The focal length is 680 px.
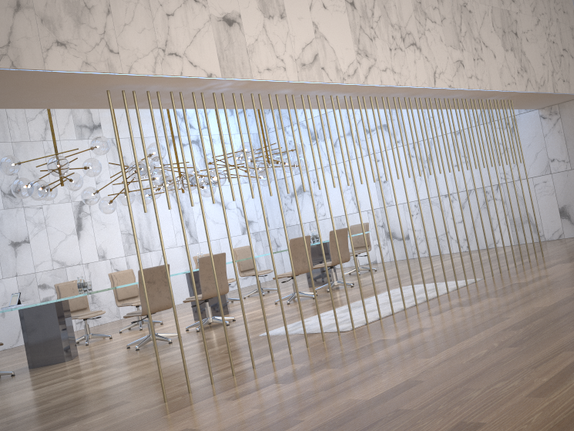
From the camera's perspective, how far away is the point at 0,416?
19.4 ft

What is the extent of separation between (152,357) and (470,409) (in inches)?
190

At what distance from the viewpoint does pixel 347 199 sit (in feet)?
53.8

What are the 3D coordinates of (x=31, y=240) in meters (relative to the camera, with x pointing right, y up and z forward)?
(-4.79, -0.48, 12.73)

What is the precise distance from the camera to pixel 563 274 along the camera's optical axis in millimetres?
8184

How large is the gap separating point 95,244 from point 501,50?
8.44 meters

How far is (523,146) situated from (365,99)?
6231 mm

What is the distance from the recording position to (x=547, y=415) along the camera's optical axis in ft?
10.9

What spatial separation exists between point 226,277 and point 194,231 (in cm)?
608

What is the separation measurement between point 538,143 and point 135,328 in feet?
27.0

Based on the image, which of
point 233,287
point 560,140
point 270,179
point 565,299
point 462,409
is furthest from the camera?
point 233,287

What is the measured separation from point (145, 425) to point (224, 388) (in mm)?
859

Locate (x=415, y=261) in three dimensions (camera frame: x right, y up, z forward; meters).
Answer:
(2.68, -0.96, 14.30)

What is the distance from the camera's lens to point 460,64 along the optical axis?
8957mm

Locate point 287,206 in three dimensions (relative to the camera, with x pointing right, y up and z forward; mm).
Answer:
(17, 240, 17701)

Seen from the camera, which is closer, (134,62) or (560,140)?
(134,62)

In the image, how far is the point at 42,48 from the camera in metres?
4.63

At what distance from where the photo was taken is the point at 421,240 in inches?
596

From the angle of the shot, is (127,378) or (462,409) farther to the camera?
(127,378)

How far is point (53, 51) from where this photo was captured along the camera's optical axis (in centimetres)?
468

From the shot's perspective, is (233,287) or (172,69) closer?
(172,69)

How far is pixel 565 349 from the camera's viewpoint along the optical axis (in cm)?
454

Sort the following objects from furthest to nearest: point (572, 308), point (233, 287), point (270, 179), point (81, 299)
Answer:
point (233, 287) → point (270, 179) → point (81, 299) → point (572, 308)
